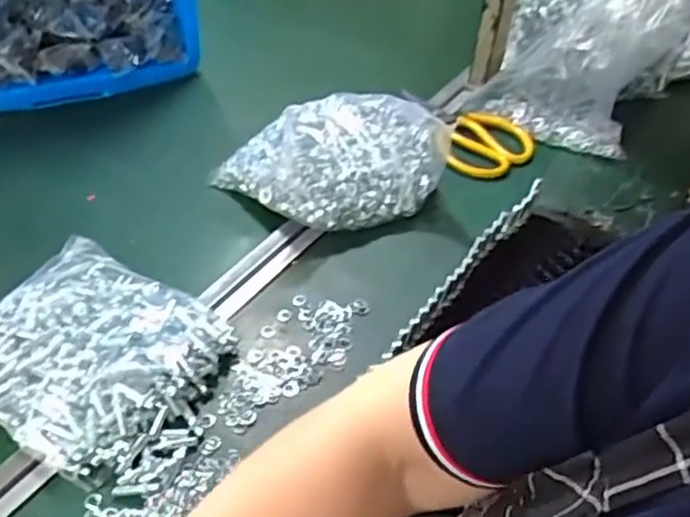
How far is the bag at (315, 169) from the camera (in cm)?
73.7
